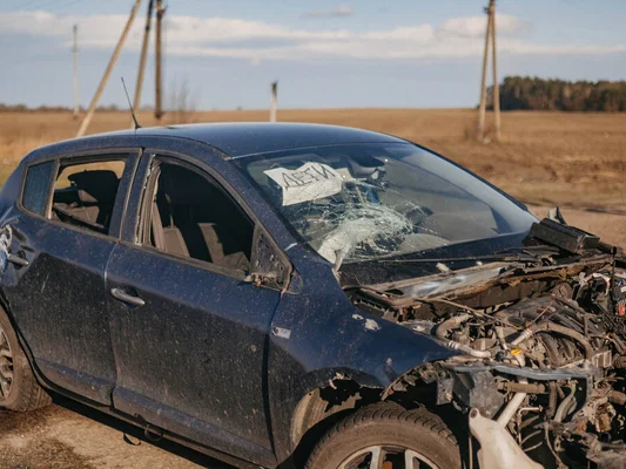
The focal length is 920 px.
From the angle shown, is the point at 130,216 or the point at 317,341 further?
the point at 130,216

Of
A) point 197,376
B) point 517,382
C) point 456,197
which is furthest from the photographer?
point 456,197

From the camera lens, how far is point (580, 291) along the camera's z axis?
4.59 m

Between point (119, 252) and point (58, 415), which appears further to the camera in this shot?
point (58, 415)

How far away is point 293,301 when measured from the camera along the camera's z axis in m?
3.87

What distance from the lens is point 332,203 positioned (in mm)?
4542

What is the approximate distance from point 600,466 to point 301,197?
1.86 meters

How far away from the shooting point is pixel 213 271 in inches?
167

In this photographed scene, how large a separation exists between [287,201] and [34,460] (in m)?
2.11

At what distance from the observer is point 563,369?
11.7 ft

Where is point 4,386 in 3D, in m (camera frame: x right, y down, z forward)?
(-1.90, 0.94, 5.70)

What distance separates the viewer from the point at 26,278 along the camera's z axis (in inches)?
207

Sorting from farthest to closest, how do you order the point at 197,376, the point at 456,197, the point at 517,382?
the point at 456,197 > the point at 197,376 > the point at 517,382

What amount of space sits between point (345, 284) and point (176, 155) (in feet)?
4.16

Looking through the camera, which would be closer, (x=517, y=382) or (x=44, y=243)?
(x=517, y=382)

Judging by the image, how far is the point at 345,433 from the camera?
11.8ft

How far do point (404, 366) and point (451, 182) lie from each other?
2084 mm

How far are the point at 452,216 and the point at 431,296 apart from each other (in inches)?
41.4

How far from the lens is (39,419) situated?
574 centimetres

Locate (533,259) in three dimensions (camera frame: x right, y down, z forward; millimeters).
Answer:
(1060, 121, 4411)

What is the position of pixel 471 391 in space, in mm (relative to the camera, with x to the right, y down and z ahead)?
(577, 571, 3349)

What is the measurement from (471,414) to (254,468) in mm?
1243

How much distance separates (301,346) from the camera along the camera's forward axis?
374 centimetres
